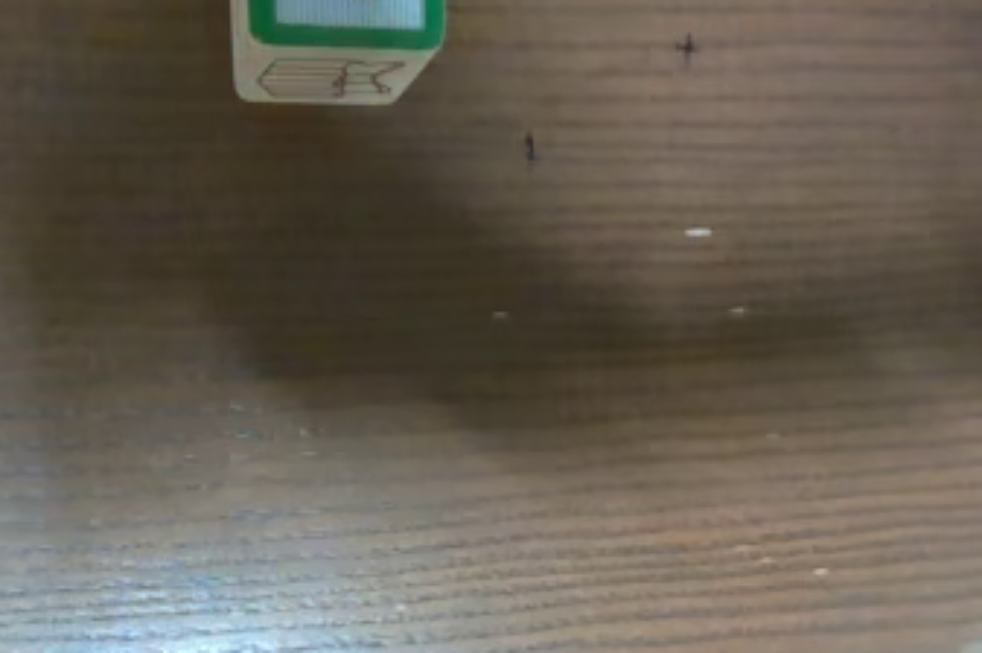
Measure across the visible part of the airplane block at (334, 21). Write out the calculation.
True span ≈ 3.1 cm
Edge pixels: (234, 21), (444, 21)
Span in the image = 444 - 234 = 210 px
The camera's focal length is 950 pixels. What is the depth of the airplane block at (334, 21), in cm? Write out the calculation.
Distance from the camera = focal length · true span / span in the image = 950 · 3.1 / 210 = 14.0 cm
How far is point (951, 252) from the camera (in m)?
0.201
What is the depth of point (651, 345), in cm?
18.7
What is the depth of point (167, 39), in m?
0.162
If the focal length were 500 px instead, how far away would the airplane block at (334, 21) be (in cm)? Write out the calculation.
Distance from the camera = focal length · true span / span in the image = 500 · 3.1 / 210 = 7.4 cm
